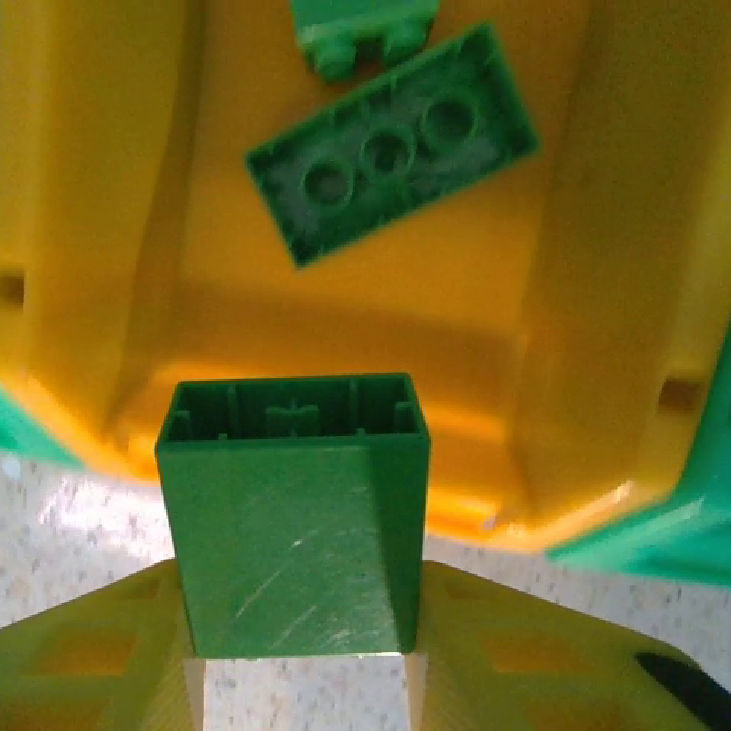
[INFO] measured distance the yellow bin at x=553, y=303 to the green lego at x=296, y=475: 11.0 cm.
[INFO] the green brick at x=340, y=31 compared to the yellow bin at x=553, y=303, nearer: The green brick.
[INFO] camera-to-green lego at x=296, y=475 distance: 6.8 cm.
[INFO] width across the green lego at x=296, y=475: 3.1 cm.
